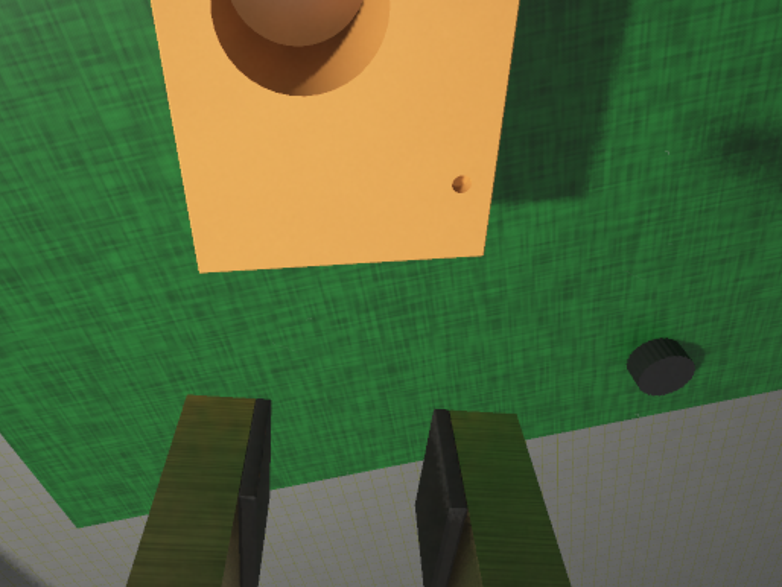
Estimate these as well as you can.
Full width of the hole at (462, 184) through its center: 0.007m
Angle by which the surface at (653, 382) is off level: 0°
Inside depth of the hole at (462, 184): 0.005m
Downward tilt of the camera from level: 50°
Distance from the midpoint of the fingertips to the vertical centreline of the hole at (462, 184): 0.062m
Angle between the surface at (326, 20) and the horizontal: 0°
